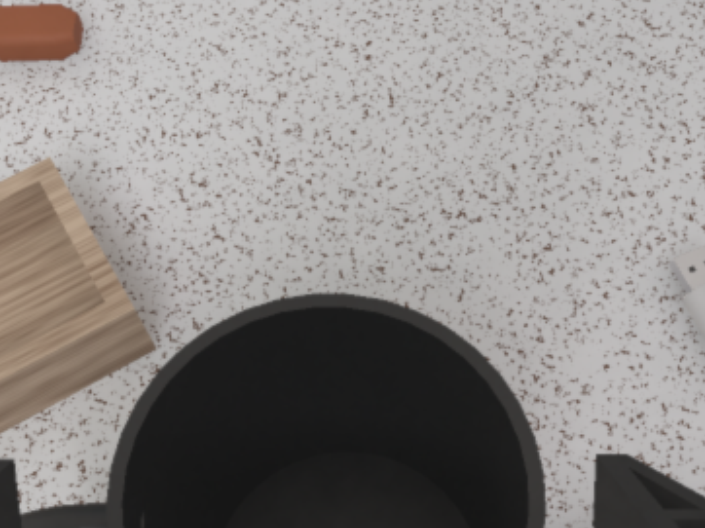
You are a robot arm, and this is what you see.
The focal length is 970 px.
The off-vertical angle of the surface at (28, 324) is 90°.
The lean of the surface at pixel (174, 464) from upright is 0°.
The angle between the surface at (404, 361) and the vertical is 0°.
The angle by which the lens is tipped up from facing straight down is 29°.
